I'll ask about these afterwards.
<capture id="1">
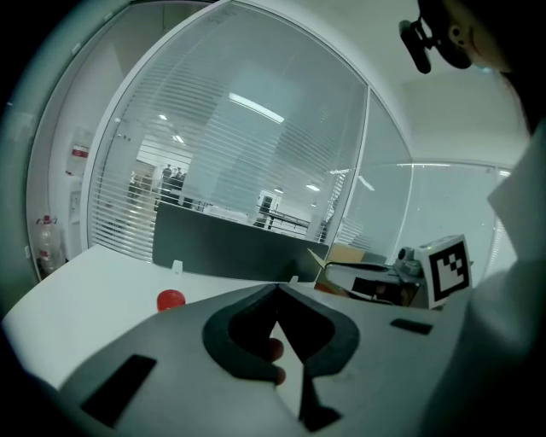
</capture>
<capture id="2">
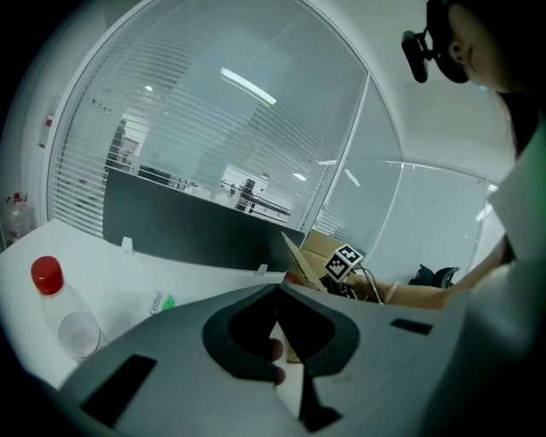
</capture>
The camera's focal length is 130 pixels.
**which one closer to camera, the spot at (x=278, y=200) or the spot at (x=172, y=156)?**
spot at (x=172, y=156)

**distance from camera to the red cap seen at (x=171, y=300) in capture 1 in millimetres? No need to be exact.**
101

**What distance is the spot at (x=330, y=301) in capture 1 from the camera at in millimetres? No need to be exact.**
71

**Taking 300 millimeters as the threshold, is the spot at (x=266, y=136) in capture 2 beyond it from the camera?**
Yes

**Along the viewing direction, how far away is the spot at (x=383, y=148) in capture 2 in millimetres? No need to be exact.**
896

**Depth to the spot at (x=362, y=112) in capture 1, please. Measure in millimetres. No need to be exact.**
676

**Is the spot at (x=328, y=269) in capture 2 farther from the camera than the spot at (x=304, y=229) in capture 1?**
No

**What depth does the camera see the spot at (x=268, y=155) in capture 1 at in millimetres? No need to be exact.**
533

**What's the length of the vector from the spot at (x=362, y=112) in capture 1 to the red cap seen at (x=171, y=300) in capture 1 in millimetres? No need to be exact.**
1291

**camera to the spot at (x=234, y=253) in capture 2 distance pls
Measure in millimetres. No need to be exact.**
482

